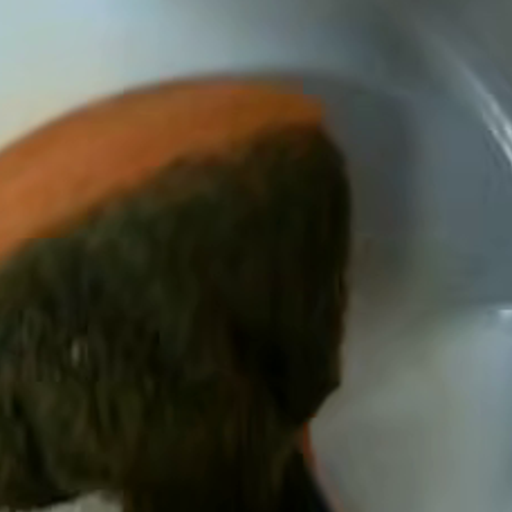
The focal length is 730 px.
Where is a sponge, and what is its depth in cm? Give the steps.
Location: (88, 349)
Edge pixels: (63, 500), (110, 99)
Span in pixels = sqrt((110 - 63)^2 + (500 - 99)^2) = 404 px
Physical span: about 4.7 cm
Depth = focal length * physical span / span in pixels = 730 * 4.7 / 404 = 8.5 cm
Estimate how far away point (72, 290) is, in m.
0.080
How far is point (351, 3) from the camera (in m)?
0.092
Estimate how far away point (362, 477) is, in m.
0.108
